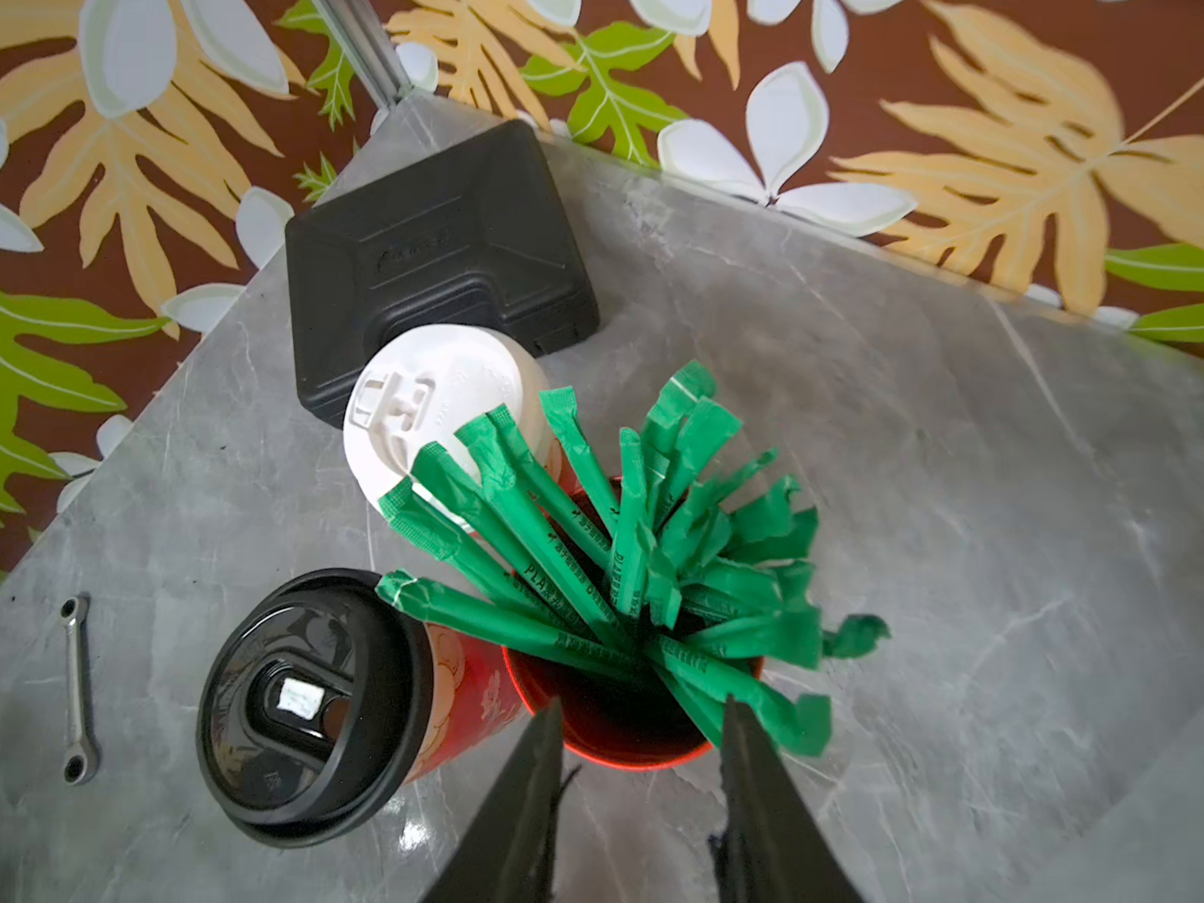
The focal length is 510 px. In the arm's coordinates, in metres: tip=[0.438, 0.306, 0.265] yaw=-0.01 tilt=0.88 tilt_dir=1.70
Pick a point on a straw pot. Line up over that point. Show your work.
Straw pot: pixel (636, 760)
Going straight down, the gripper lands at: (678, 708)
Gap right in the image: about -0.015 m
Gap up in the image: about -0.016 m
Image right, in the arm's axes = (cos(yaw), sin(yaw)) = (cos(-0.01), sin(-0.01)) = (1.000, -0.010)
Image up, in the arm's axes = (-sin(yaw), cos(yaw)) = (0.010, 1.000)
Move = gap right * image right + gap up * image up = -0.015 * (1.000, -0.010) + (-0.016) * (0.010, 1.000) = (-0.015, -0.016) m
Goal = tip + move = (0.438, 0.306) + (-0.015, -0.016) = (0.423, 0.290) m
Distance to move = sqrt((-0.015)^2 + (-0.016)^2) = 0.022 m
Lined up already (within 0.02 m)? 0.022 >= 0.02, so no
